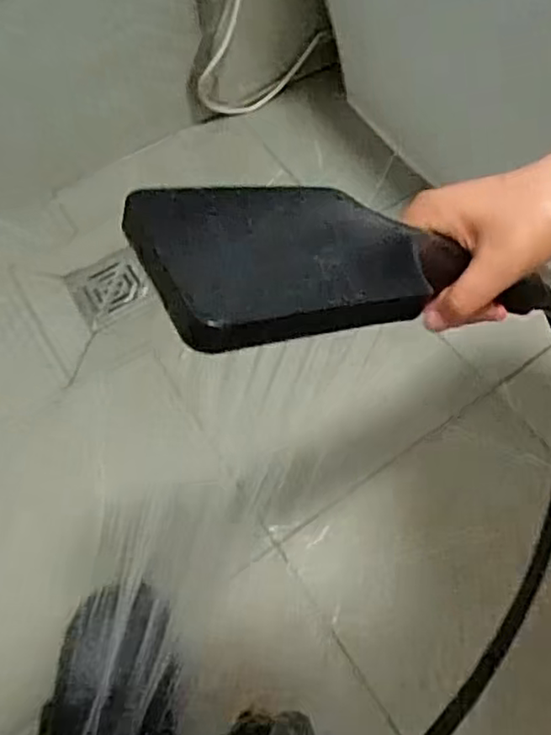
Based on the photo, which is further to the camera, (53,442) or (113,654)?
(53,442)

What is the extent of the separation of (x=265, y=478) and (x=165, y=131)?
1.889 feet

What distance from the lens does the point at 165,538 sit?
2.337 feet

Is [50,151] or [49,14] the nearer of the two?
[49,14]

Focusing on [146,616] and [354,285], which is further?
[146,616]

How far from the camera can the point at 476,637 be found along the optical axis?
63.2 cm

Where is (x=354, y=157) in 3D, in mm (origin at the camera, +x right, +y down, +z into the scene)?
(126, -335, 1003)

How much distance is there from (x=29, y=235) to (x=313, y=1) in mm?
545

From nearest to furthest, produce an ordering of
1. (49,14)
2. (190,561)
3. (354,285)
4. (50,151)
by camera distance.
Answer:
(354,285) < (190,561) < (49,14) < (50,151)

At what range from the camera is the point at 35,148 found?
93.2 centimetres

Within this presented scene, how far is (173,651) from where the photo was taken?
652mm

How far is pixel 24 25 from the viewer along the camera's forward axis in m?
0.841

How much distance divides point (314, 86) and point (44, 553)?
799mm

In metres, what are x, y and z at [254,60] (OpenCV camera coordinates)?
(-0.033, -0.477, 0.980)

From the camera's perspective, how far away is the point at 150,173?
100.8cm

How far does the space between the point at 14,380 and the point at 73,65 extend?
43.5 cm

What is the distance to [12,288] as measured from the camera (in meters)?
0.908

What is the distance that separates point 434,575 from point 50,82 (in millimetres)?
798

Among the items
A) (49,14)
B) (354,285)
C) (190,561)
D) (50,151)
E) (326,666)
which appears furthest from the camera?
(50,151)

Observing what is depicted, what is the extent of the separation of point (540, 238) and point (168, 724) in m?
0.530

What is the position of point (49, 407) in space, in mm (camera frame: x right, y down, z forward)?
(-264, 44, 811)

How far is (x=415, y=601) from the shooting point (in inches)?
26.10

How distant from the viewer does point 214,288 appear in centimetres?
22.8
